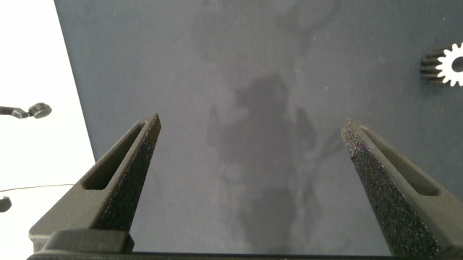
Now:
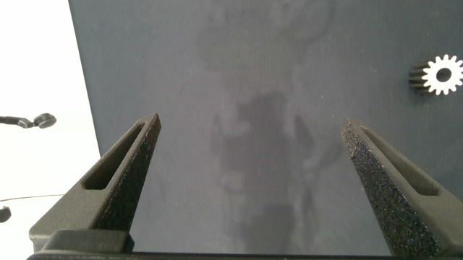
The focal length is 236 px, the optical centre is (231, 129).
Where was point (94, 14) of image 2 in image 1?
out of view
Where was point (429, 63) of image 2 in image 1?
[444, 51]
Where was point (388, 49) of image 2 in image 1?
[399, 36]
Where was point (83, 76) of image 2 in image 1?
[70, 67]
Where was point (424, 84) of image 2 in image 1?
[437, 75]
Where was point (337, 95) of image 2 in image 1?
[342, 86]
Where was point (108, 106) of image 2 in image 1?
[99, 99]
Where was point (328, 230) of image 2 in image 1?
[330, 226]
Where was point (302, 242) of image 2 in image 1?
[302, 237]
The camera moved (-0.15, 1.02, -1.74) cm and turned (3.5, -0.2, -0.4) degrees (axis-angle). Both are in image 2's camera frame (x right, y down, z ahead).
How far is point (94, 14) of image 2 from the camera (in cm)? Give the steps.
Match in image 1: out of view, so can't triangulate
Depth ≈ 32.1 cm
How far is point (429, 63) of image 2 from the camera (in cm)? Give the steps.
Match in image 1: (444, 51)
Lens distortion: small
Corrected for the turn = (444, 51) rotated by (-3.5, 0.2, 0.4) degrees = (442, 68)
Shift in x = 442 - 429 = 13 px
Pixels from centre = 442 - 231 = 211 px
Depth = (focal length × move right - pixels from centre × move ahead) / shift = (236 × (-0.15) - 211 × (-1.74)) / 13 = (-35.4 - (-367.14)) / 13 = 331.74 / 13 = 25.5 cm
